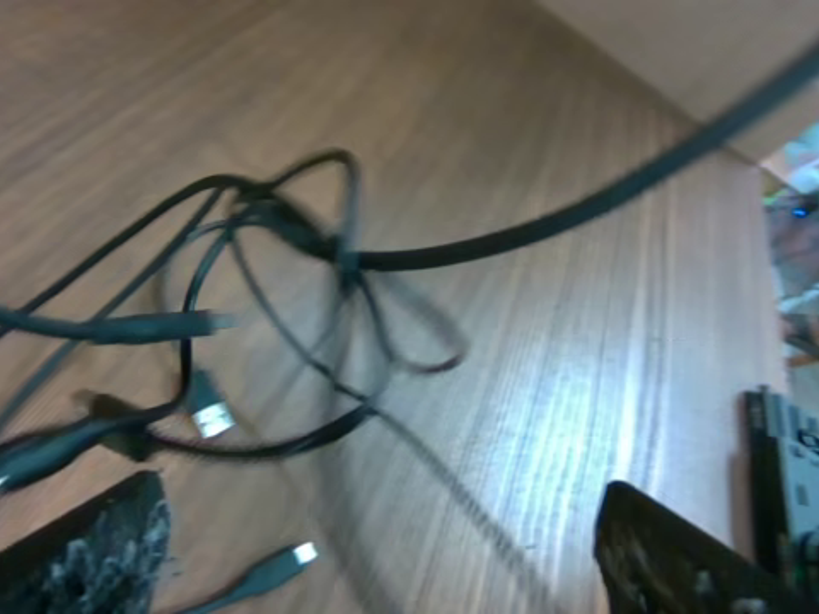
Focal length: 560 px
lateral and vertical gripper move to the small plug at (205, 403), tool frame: left by 8.7cm; down by 8.3cm
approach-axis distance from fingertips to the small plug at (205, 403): 14.4cm
